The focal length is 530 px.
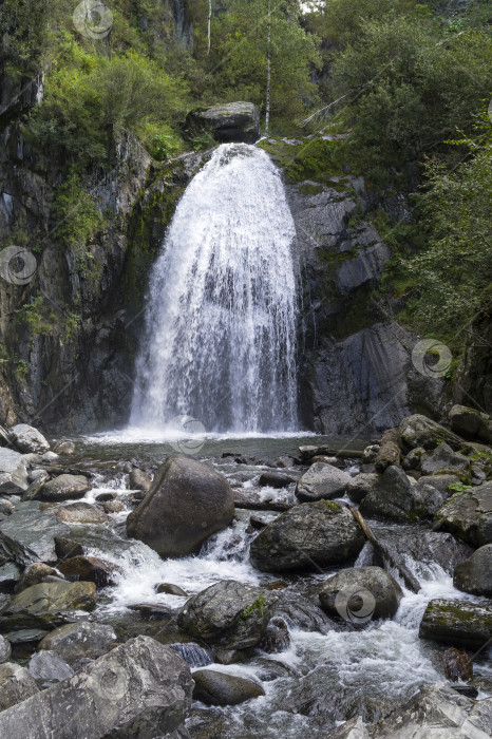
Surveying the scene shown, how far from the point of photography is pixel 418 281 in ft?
54.6

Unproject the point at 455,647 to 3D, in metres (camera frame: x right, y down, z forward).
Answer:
(1.85, 2.45, 4.70)

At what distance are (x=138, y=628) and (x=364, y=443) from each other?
972 cm

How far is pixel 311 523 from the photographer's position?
20.9ft

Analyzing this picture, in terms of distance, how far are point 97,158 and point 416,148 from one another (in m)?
11.7

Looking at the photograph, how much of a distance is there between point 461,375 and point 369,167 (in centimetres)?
1114

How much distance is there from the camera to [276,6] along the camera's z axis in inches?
1153

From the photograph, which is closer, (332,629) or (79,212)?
(332,629)

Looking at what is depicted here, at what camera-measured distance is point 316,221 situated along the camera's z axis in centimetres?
1884

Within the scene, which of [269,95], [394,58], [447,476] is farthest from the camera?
[269,95]

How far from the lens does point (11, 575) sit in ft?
19.3

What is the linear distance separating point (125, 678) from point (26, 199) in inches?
619

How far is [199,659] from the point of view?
4453mm

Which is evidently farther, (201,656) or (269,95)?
(269,95)

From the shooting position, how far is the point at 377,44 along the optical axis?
20797 mm

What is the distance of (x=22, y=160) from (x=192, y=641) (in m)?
15.4

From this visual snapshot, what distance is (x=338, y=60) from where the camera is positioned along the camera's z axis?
22219mm

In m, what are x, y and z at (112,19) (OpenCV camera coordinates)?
(-6.21, -16.28, 24.83)

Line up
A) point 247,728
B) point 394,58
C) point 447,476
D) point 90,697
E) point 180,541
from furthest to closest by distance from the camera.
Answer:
point 394,58 → point 447,476 → point 180,541 → point 247,728 → point 90,697

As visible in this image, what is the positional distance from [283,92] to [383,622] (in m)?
29.9

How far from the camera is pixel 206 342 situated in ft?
56.3

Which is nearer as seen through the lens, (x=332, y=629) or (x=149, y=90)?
(x=332, y=629)

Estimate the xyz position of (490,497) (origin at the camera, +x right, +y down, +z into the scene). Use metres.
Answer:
(3.12, 1.64, 6.82)
